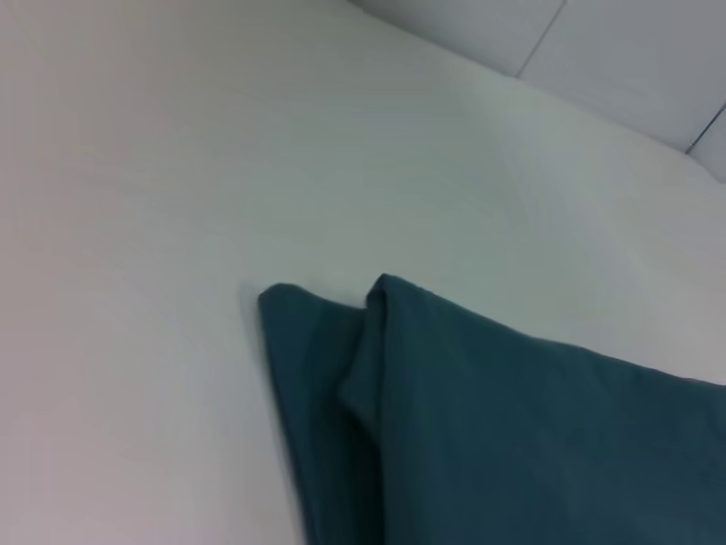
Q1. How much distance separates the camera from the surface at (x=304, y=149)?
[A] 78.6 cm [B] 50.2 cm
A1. B

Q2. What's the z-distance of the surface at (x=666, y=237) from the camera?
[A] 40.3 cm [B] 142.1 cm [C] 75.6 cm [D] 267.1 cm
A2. C

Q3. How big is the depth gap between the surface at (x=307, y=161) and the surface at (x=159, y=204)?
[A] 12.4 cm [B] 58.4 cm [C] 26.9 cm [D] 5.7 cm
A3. A

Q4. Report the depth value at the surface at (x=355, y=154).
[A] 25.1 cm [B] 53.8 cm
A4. B

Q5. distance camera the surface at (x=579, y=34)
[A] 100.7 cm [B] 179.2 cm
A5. A

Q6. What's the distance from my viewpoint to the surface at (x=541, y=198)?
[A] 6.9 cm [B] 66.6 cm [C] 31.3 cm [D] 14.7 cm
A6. B

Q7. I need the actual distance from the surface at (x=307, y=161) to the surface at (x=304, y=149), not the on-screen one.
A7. 1.7 cm

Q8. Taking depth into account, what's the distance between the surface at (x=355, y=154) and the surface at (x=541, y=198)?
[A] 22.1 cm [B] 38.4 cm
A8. A

